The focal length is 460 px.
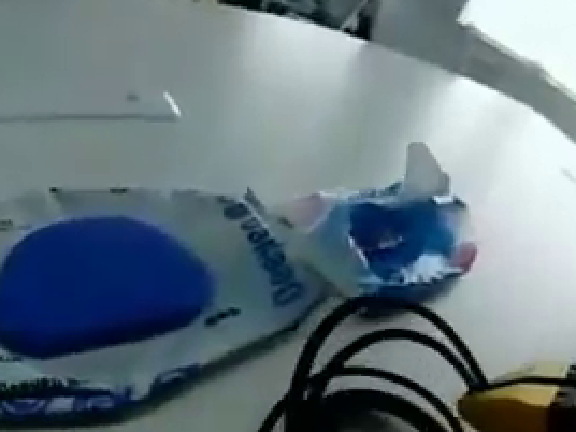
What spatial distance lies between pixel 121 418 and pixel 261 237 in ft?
0.429

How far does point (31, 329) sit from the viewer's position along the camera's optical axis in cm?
17.2

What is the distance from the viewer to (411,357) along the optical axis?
0.230 m

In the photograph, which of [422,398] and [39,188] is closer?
[422,398]

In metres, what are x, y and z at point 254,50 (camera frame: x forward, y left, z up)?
(0.547, 0.045, 0.209)

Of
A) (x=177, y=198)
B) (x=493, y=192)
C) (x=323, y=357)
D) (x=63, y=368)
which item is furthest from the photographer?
(x=493, y=192)

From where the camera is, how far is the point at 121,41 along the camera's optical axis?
474 mm

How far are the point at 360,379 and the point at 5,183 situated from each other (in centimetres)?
24.2

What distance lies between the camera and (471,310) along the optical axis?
294 millimetres

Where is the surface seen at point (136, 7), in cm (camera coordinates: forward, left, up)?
(60.5, 22.9, 31.6)

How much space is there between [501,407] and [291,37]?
2.014 ft

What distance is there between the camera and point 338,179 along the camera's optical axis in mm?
351

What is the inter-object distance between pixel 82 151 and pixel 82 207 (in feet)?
0.231

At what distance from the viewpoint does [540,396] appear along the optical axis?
0.138 metres

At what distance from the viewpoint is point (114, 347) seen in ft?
0.616

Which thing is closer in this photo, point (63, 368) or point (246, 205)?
point (63, 368)

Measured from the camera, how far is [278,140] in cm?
37.3

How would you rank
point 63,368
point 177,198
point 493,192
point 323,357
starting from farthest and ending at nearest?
point 493,192
point 177,198
point 323,357
point 63,368

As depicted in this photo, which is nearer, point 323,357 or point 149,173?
point 323,357

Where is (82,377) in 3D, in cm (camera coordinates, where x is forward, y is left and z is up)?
(17.1, 8.9, -6.5)

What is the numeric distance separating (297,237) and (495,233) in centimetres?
21.4

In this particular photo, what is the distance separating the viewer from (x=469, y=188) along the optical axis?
0.440 m

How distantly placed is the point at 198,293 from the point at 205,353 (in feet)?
0.110
